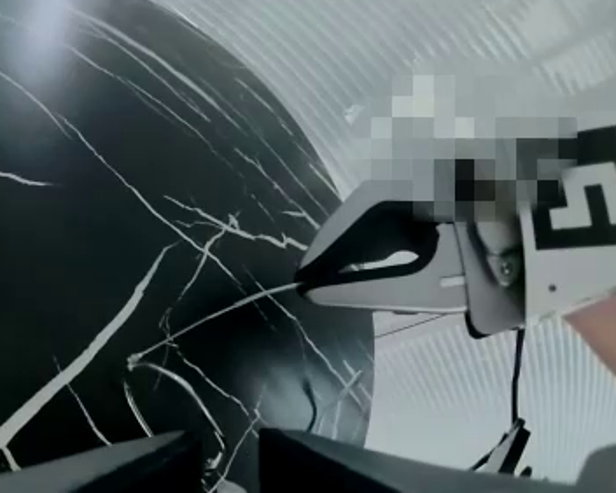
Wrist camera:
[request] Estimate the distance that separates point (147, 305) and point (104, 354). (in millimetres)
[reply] 36 millimeters
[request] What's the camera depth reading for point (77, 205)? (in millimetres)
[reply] 110 millimeters
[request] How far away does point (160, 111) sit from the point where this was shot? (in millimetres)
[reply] 207 millimeters
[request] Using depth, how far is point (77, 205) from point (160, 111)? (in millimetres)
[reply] 138 millimeters
